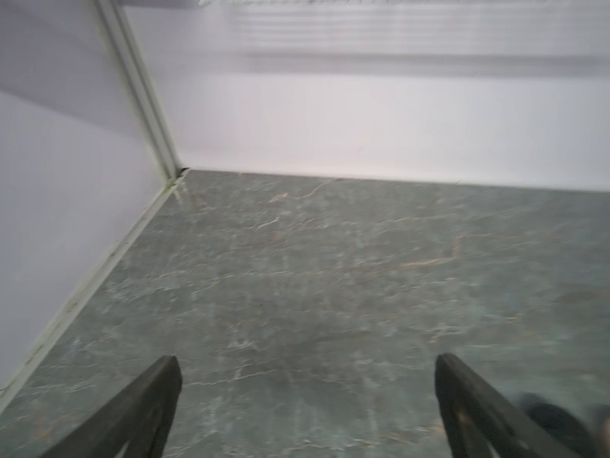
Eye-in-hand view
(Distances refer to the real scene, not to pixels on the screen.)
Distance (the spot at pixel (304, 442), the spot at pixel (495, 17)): 0.538 metres.
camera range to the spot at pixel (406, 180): 0.488 metres.
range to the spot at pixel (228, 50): 0.416 metres.
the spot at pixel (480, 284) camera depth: 0.330 metres.
